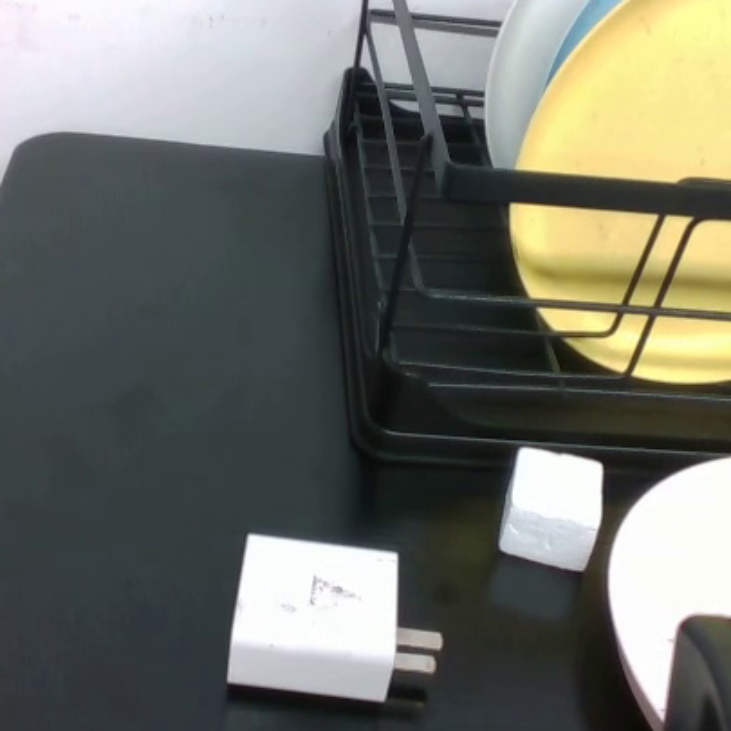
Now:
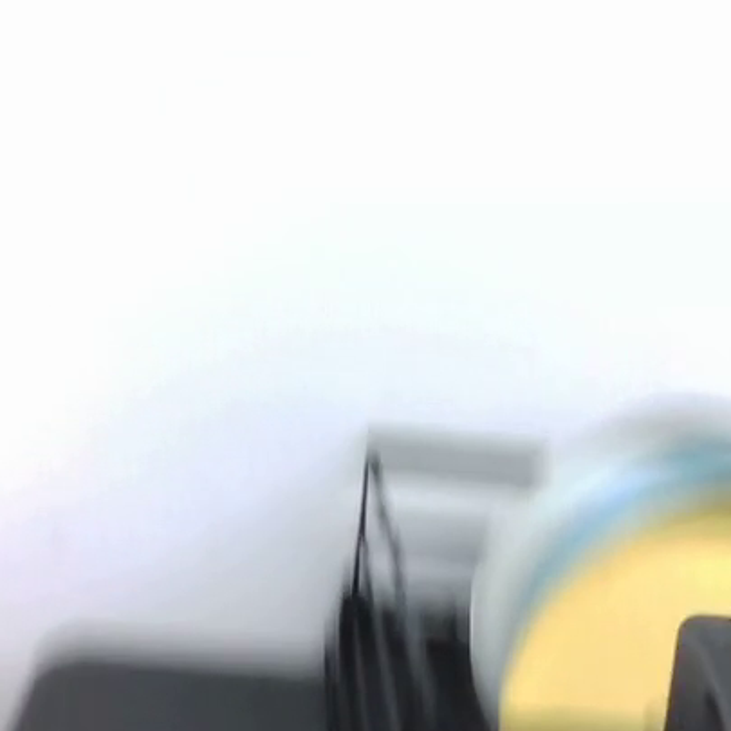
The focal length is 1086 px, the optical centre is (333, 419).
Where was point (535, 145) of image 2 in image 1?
out of view
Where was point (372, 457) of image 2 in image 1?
out of view
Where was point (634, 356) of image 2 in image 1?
out of view
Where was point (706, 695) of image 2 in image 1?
on the gripper
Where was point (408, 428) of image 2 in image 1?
out of view
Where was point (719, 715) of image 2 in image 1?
on the gripper
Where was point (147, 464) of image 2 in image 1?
out of view
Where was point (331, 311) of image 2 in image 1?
out of view
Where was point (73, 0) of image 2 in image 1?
out of view
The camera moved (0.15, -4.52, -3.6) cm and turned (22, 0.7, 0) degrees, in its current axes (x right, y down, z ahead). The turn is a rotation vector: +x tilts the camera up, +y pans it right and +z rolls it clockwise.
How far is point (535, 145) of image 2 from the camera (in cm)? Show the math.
Match in image 1: out of view, so can't triangulate
Depth: about 62.3 cm
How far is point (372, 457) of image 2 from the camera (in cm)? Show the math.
Match in image 1: out of view, so can't triangulate
Depth: about 67.8 cm
